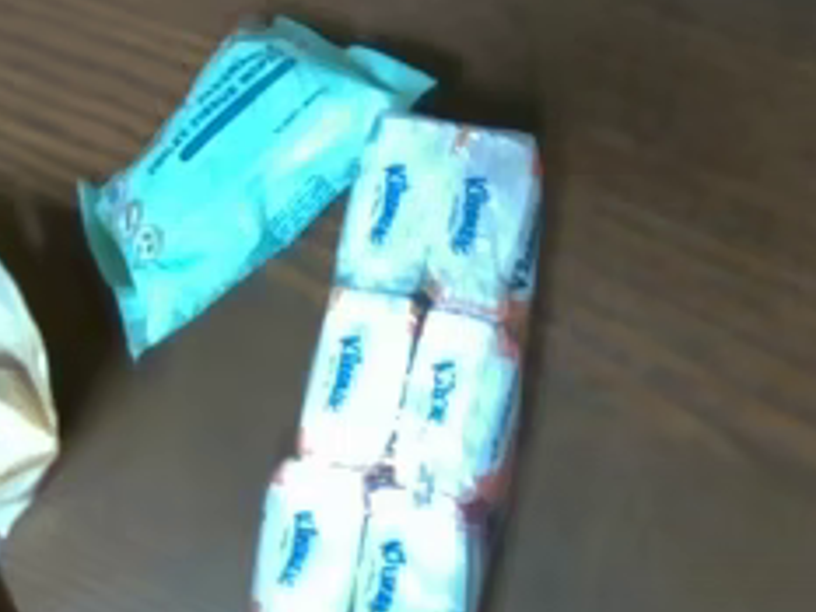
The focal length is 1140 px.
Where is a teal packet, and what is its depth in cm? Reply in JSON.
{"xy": [246, 169], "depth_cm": 37.3}
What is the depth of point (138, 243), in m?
0.372
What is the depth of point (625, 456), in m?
0.396
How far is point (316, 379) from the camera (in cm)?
34.1
